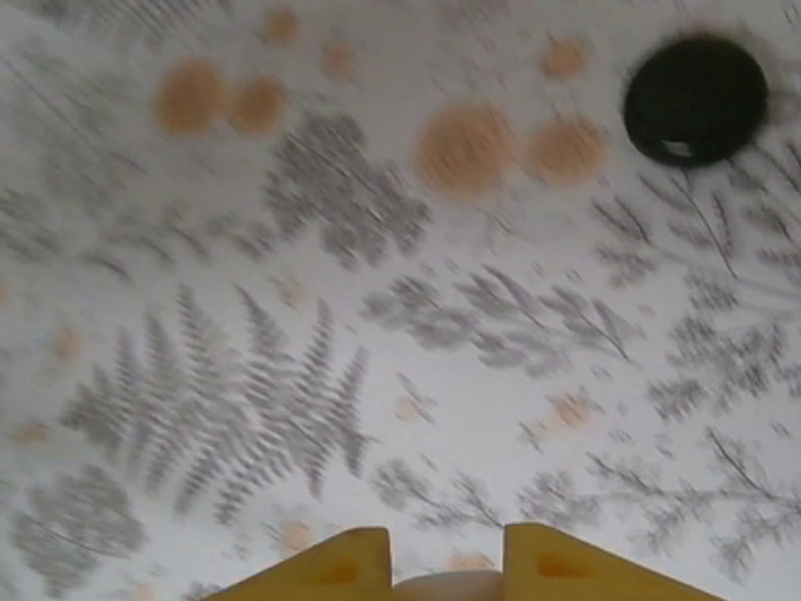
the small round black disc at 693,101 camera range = 0.278 m
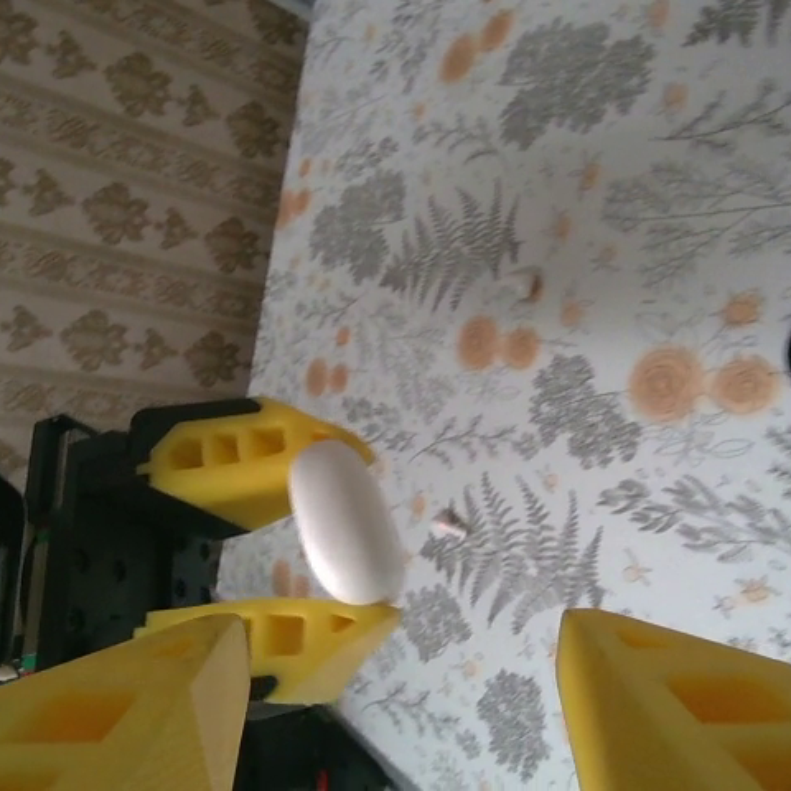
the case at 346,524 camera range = 0.163 m
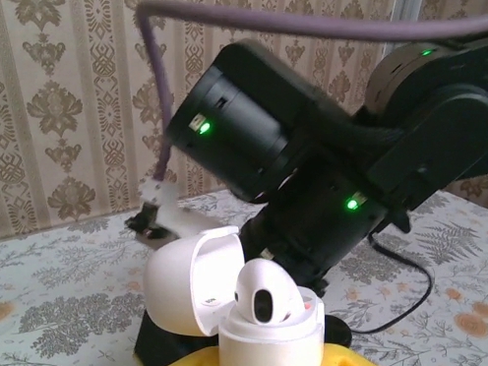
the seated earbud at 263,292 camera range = 0.071 m
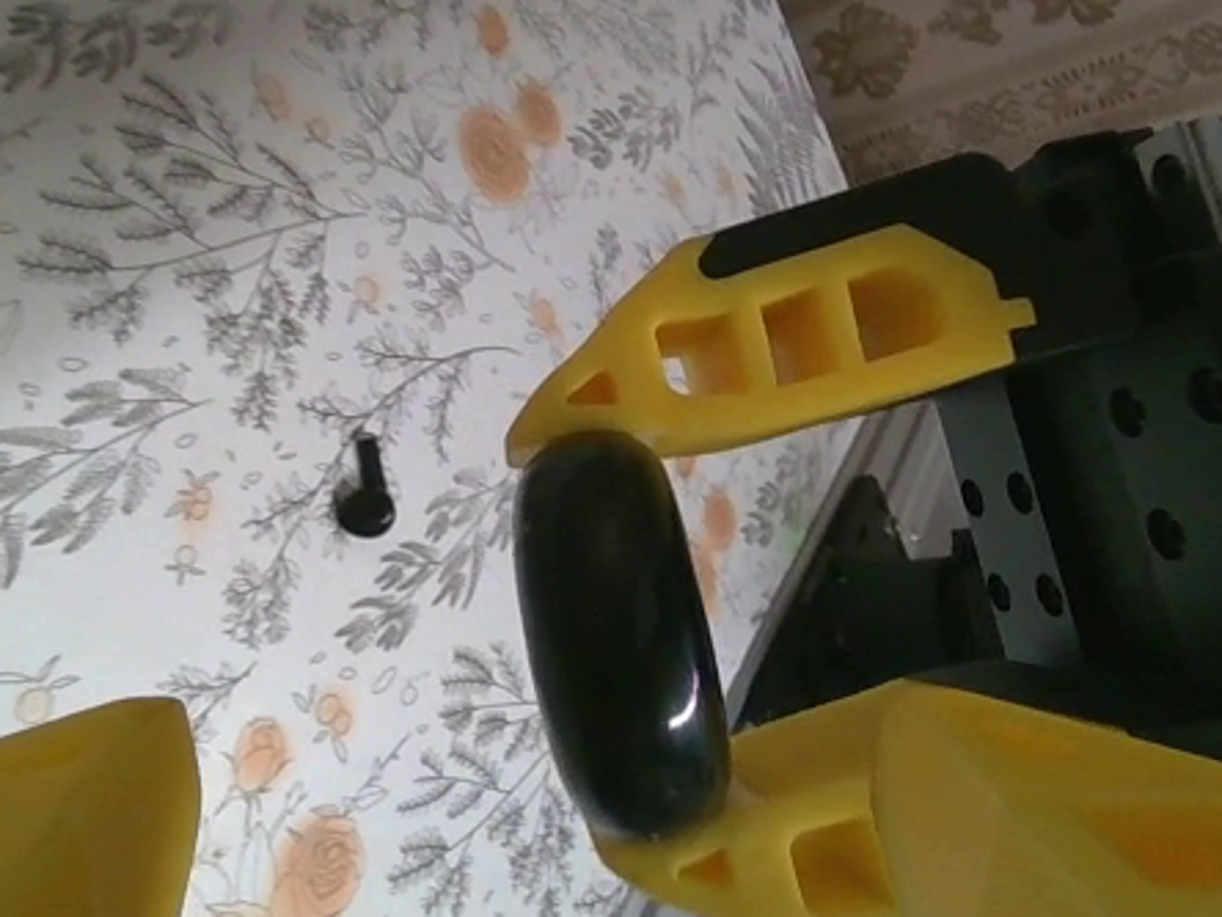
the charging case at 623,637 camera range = 0.113 m
